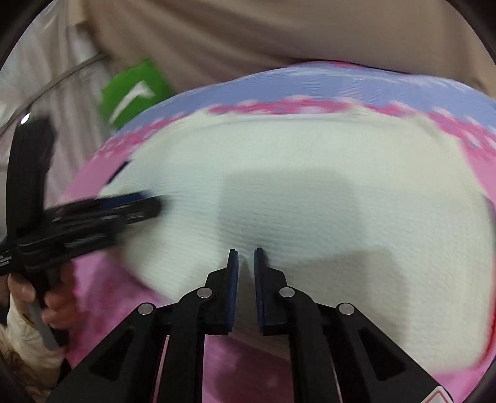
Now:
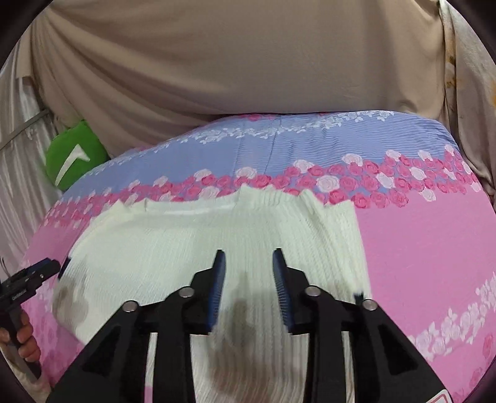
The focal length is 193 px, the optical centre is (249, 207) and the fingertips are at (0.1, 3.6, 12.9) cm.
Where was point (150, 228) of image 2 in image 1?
[245, 129]
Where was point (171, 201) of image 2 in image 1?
[266, 114]
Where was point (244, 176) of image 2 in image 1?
[348, 103]
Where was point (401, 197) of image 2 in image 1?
[487, 157]
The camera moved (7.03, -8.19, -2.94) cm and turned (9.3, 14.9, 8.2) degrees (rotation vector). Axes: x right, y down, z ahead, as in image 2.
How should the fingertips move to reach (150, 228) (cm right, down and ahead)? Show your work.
Match in image 1: (245, 129)
Lens distortion: too large to triangulate
Depth by eye ~ 24.9 cm
Right of the camera ~ -14.2 cm
Down from the camera ~ 2.9 cm
From the fingertips = (right, down, depth) - fingertips = (-14.2, 2.9, 24.9) - (0.1, 3.6, 12.9) = (-14.3, -0.7, 12.0) cm
Between the fingers? no
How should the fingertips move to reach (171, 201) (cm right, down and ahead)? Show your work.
Match in image 1: (266, 114)
Lens distortion: too large to triangulate
Depth by eye ~ 31.8 cm
Right of the camera ~ -13.7 cm
Down from the camera ~ -1.1 cm
From the fingertips = (right, down, depth) - fingertips = (-13.7, -1.1, 31.8) - (0.1, 3.6, 12.9) = (-13.8, -4.7, 18.9) cm
Between the fingers? no
